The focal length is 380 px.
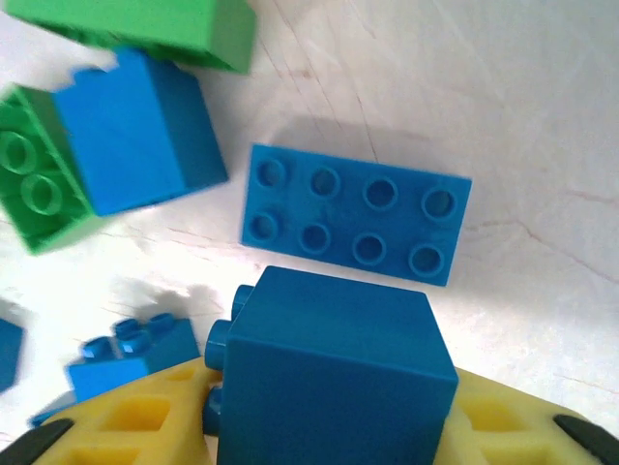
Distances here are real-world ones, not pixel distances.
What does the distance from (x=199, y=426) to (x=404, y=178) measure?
78 mm

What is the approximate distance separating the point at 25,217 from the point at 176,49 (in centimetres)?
8.1

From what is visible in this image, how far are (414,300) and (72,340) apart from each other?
0.153 meters

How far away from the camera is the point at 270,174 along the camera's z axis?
11.3 cm

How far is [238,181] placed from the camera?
5.36 inches

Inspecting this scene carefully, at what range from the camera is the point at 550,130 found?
11.4 cm

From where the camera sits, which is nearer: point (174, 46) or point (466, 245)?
point (174, 46)

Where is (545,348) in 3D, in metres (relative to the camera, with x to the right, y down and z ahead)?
(0.081, 0.038, 0.126)

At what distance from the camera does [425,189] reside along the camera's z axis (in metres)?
0.105

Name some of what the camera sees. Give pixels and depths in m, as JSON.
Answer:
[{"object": "blue cube brick", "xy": [334, 358], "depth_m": 0.062}, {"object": "green brick", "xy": [34, 184], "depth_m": 0.128}, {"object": "flat blue brick", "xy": [356, 215], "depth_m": 0.109}]

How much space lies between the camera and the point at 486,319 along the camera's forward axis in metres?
0.128

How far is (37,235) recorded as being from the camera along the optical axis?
133mm

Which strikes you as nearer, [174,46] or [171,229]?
[174,46]

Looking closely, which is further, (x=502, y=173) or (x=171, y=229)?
(x=171, y=229)

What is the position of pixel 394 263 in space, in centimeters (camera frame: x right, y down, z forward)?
(2.6, 0.8, 10.9)

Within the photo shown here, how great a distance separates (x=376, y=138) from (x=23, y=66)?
0.447 ft

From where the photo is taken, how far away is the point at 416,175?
0.105 metres

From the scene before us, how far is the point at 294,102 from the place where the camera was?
12.7 cm
